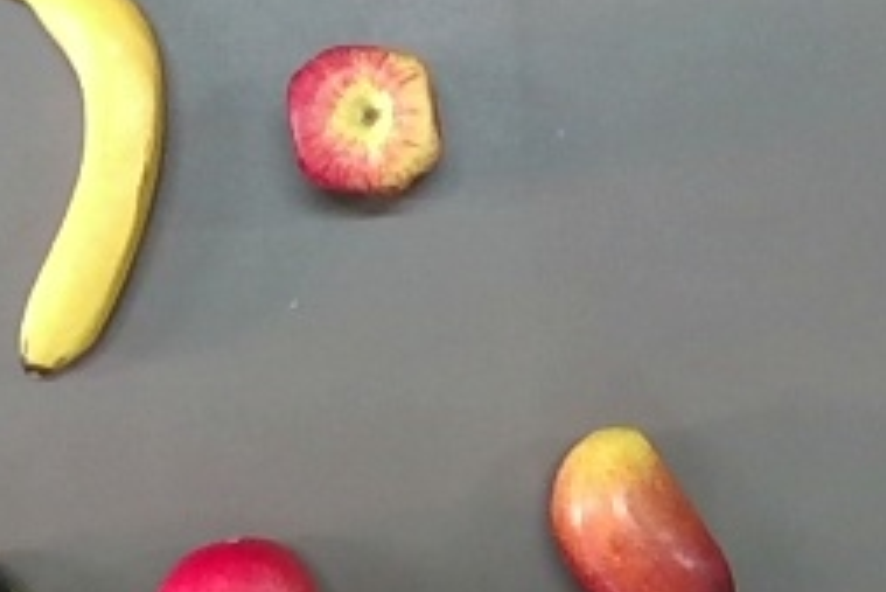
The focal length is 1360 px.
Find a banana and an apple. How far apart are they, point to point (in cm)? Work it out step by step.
Banana: at (78, 1), depth ≈ 60.0 cm
Apple: at (358, 99), depth ≈ 56.9 cm
Offset in the image plane ≈ 13.3 cm
Depth offset = 60.0 - 56.9 = 3.1 cm
Straight-line distance = sqrt(offset in the image plane^2 + depth offset^2) = sqrt(13.3^2 + 3.1^2) = 13.7 cm
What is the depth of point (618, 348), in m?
0.638
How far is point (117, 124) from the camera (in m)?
0.596
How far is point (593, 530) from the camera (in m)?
0.603
